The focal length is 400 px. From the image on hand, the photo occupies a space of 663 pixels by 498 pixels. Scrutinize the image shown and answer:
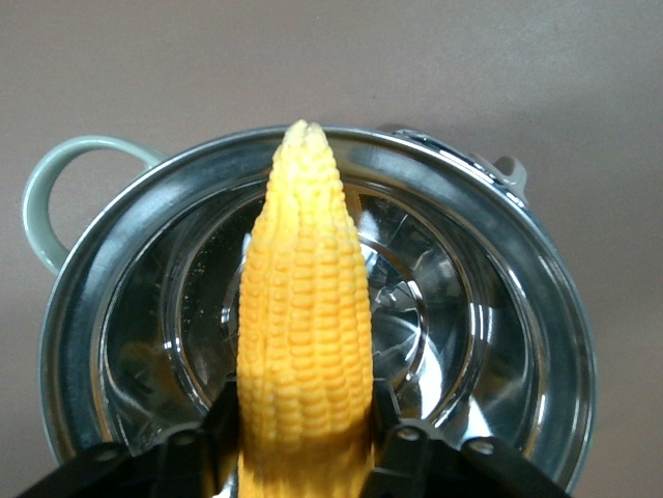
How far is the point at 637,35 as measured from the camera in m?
0.252

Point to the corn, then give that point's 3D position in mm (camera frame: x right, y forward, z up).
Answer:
(307, 310), at (-9, 128, -19)

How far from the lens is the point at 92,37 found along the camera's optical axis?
0.262 meters

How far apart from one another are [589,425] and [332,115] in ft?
0.727

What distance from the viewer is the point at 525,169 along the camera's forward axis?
10.72 inches

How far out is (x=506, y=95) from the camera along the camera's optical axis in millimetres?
263

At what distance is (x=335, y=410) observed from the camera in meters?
0.133

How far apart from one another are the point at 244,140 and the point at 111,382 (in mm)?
129

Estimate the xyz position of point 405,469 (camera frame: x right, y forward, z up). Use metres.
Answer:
(0.017, 0.094, -0.052)

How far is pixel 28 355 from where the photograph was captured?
12.17 inches

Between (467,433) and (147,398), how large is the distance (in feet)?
0.521

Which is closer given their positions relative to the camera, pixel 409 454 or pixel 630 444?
pixel 409 454

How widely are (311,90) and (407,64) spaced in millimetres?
65

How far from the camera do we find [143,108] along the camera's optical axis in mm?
270

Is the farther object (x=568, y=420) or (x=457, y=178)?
(x=568, y=420)

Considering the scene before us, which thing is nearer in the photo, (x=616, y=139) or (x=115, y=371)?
(x=115, y=371)

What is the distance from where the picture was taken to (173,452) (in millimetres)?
108

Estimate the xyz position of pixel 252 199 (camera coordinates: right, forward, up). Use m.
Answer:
(-0.036, 0.178, 0.023)
